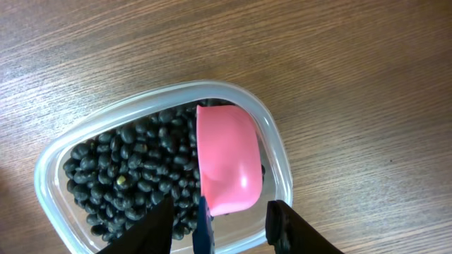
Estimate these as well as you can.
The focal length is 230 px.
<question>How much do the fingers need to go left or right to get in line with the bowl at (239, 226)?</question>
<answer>right by 11 mm</answer>
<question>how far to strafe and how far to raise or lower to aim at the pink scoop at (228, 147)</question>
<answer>right by 3 mm; up by 2 mm</answer>
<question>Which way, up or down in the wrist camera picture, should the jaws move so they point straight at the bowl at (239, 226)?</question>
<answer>down</answer>
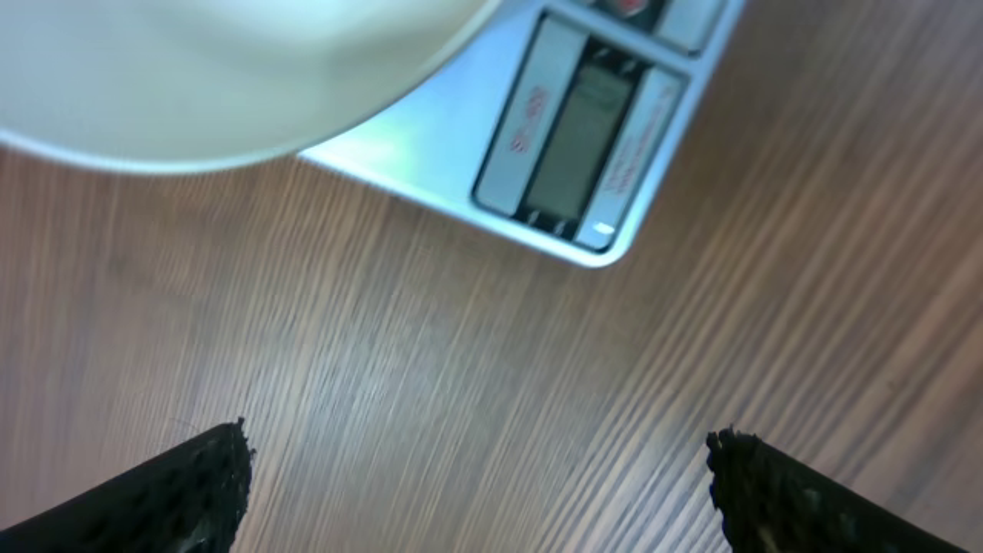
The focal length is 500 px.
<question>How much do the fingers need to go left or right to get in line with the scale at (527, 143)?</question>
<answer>right by 12 mm</answer>
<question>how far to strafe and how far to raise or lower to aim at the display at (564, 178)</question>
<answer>right by 25 mm; up by 26 mm</answer>
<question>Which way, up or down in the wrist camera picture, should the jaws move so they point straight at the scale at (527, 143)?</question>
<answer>up</answer>
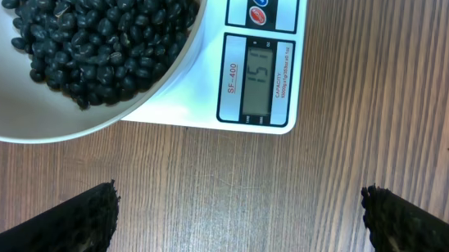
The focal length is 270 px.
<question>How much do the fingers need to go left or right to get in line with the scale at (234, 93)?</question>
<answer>left by 9 mm</answer>
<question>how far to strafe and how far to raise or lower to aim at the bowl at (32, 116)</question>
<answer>left by 121 mm; up by 1 mm</answer>
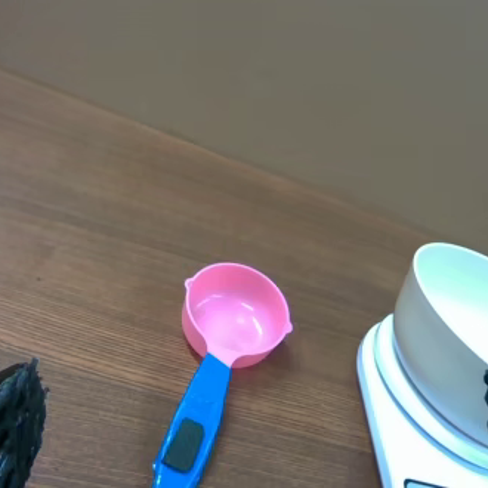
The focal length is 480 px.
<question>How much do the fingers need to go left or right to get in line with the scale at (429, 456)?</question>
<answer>right by 97 mm</answer>
